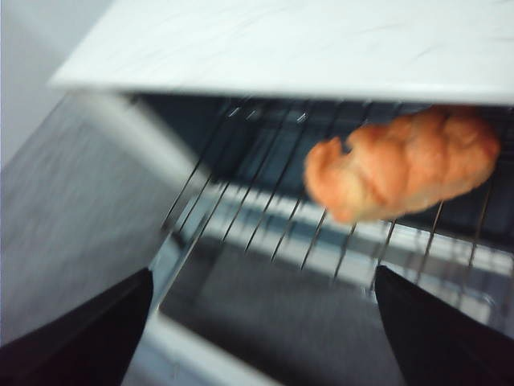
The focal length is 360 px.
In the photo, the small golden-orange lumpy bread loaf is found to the right of the gripper.
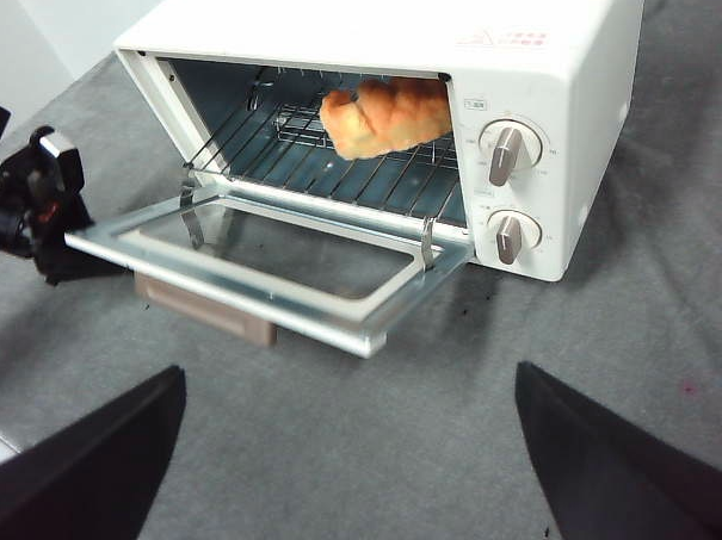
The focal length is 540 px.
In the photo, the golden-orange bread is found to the right of the gripper.
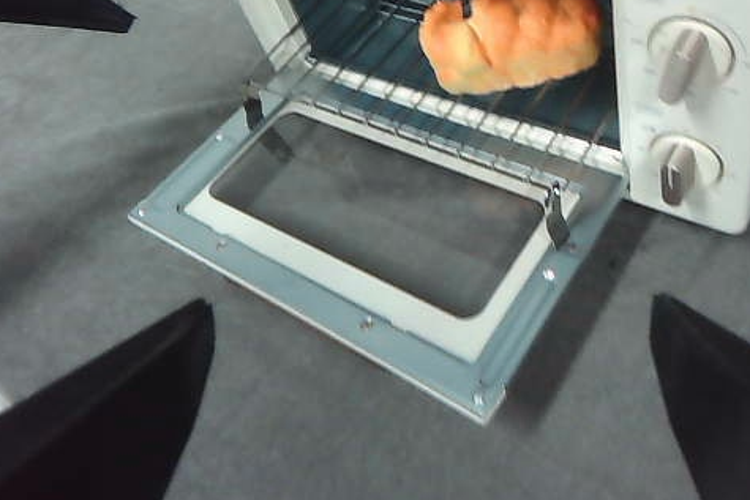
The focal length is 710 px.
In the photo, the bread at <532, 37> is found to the right of the gripper.
